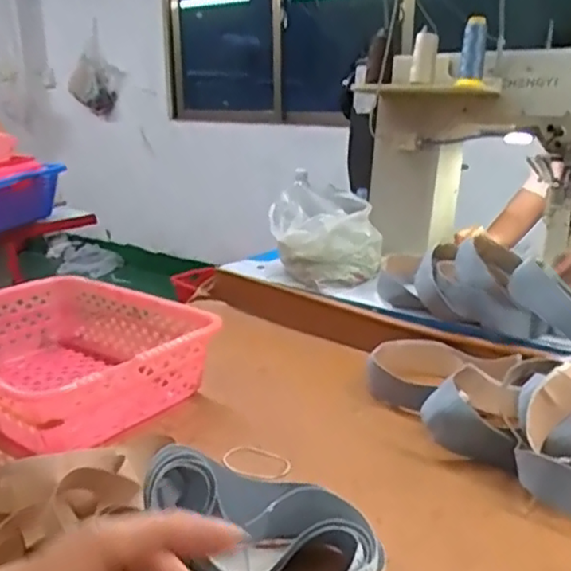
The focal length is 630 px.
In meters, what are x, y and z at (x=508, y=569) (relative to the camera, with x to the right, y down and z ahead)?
(0.213, 0.272, 0.599)

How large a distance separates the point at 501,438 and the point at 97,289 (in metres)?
0.707

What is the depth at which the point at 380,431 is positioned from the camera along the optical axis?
867mm

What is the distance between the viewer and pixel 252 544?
647 mm

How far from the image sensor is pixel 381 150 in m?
1.297

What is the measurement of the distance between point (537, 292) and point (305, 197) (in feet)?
1.667

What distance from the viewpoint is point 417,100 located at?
3.894 feet

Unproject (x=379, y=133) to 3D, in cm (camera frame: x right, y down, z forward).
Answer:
(19.5, -31.4, 129.6)

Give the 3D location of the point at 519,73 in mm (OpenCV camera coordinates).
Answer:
(420, -380, 1116)

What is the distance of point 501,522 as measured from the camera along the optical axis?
651 millimetres

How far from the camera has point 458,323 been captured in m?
1.010

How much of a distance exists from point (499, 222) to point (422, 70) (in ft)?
1.619

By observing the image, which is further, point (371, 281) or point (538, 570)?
point (371, 281)

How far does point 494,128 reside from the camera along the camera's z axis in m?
1.199

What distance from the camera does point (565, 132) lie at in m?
1.088

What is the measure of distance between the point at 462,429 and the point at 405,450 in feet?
0.299

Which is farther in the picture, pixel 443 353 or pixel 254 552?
pixel 443 353

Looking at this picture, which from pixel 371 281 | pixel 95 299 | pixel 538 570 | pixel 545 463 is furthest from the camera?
pixel 371 281

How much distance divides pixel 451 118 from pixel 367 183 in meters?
0.243

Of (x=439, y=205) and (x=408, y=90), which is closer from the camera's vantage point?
(x=408, y=90)

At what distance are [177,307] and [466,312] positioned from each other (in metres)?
0.457

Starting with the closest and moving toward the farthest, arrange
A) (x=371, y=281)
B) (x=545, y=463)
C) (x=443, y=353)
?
(x=545, y=463) → (x=443, y=353) → (x=371, y=281)

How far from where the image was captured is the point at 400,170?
4.265ft
